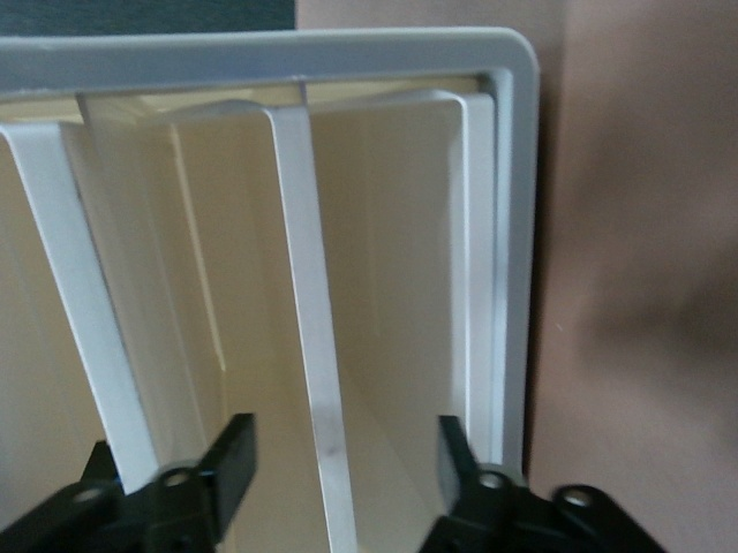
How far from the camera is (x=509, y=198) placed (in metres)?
0.171

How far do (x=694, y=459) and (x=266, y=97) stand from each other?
0.553 feet

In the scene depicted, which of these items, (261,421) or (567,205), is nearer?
(567,205)

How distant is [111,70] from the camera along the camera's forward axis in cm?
11.5

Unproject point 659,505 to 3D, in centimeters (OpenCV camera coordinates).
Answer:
(9.3, 7.3, 14.5)

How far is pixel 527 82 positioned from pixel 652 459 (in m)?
0.134

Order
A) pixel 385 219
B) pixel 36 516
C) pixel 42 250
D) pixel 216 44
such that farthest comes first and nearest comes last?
pixel 385 219
pixel 42 250
pixel 216 44
pixel 36 516

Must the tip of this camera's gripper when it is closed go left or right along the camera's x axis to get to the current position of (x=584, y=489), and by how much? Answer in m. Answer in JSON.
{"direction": "right", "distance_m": 0.060}

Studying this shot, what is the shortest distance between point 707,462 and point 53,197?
7.69 inches

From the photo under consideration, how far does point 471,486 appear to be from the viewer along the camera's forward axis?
11.1 centimetres

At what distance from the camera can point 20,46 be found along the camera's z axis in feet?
0.355

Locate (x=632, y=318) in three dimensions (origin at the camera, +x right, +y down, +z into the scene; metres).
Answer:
(0.084, 0.012, 0.144)

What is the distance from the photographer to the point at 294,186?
0.142 m

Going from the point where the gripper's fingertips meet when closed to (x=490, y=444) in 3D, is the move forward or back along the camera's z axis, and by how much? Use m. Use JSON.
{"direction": "forward", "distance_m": 0.042}

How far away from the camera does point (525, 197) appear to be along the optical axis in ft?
0.569

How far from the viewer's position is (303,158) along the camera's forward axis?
141mm

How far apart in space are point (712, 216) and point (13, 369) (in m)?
0.267

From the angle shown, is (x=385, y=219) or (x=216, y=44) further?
(x=385, y=219)

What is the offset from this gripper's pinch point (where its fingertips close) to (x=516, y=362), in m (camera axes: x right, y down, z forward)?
(0.072, -0.027, 0.028)

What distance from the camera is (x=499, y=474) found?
0.115m

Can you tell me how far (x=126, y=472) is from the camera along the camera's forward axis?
0.144 m

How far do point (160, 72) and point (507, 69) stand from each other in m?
0.110

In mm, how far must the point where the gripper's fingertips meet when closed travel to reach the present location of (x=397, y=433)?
170

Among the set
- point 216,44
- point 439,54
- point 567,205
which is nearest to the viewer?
point 216,44

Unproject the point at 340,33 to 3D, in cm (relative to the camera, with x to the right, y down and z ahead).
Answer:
(-0.9, -7.3, 13.1)

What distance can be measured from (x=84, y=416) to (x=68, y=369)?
0.082 ft

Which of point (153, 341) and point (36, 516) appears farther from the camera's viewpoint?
point (153, 341)
